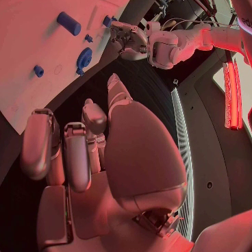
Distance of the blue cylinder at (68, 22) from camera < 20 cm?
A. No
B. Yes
B
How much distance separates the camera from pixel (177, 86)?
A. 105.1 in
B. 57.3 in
A
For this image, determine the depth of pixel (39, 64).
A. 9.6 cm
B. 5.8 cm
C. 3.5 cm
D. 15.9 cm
A
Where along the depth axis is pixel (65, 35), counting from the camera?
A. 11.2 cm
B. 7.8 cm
A
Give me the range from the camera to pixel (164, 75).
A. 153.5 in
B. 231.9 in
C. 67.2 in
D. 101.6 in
D
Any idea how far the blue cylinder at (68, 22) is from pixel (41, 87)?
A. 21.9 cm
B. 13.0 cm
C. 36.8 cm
B
